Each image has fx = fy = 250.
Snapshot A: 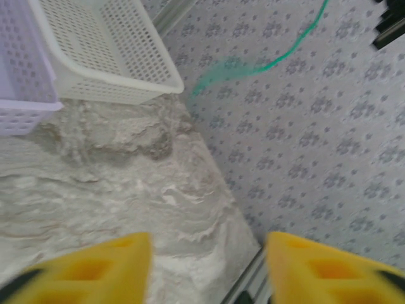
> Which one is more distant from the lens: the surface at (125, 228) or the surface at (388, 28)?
surface at (125, 228)
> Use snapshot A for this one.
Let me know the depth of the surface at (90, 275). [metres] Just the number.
0.072
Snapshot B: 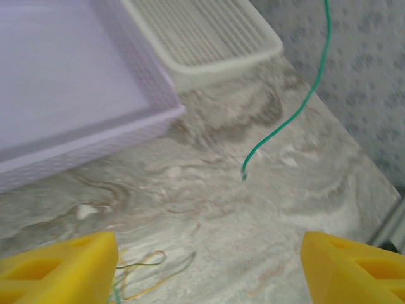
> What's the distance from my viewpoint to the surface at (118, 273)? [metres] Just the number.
0.295
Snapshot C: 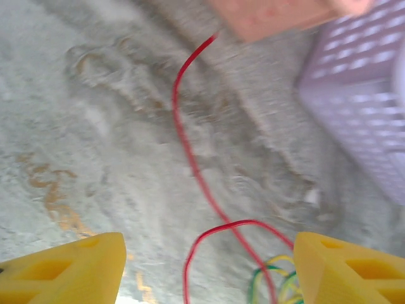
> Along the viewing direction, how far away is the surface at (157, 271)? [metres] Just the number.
0.159
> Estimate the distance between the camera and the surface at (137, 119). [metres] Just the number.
0.147
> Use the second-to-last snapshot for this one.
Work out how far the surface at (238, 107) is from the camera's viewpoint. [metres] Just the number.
0.500
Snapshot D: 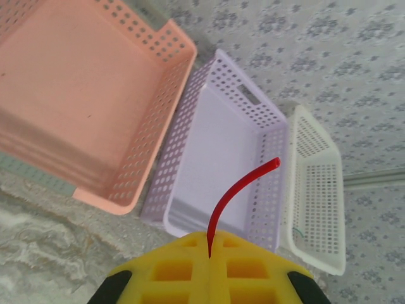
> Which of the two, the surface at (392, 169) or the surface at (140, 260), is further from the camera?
surface at (392, 169)
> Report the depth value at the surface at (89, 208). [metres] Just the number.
0.323
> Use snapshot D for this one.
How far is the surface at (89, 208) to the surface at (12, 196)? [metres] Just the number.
0.084
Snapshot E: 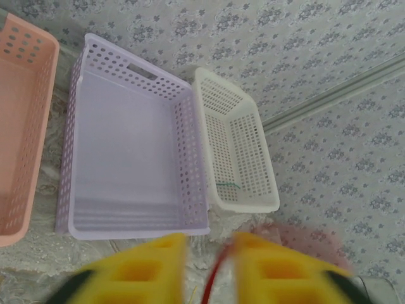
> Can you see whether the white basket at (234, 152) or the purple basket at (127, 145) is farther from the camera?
white basket
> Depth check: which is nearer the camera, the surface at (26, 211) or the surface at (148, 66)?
surface at (26, 211)
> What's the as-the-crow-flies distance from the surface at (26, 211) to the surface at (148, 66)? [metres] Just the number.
0.343
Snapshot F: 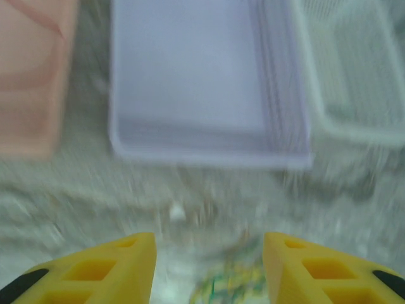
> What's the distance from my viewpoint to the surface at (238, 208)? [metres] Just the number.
0.351
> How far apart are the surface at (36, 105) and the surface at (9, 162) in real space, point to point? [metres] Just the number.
0.065
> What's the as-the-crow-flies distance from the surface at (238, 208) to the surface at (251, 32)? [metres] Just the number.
0.317
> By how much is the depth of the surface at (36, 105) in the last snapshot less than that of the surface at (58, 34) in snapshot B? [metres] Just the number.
0.157
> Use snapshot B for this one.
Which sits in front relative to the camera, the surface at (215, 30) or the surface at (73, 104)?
surface at (73, 104)
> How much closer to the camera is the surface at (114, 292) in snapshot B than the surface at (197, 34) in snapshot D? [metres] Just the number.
0.217
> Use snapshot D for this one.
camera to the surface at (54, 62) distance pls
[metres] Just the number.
0.326
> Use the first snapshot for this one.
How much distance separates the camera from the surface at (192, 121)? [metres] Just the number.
0.688
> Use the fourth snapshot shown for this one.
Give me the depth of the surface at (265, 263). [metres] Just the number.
0.068
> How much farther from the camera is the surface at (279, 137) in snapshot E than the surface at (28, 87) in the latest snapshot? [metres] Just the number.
0.678
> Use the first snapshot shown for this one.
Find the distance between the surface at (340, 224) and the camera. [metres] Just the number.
0.598
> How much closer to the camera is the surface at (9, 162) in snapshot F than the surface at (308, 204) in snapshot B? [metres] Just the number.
0.206
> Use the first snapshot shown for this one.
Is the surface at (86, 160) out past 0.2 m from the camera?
Yes.
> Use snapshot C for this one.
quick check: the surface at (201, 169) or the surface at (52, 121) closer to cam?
surface at (52, 121)
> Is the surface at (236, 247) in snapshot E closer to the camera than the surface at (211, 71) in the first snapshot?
Yes.
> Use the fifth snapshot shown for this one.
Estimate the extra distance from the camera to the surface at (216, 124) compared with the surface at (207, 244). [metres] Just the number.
0.191
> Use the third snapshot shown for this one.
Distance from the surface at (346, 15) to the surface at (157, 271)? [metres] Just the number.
0.175
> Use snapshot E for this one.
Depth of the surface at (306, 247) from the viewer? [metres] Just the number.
0.806
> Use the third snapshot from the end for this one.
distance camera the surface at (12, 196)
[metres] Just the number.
0.271
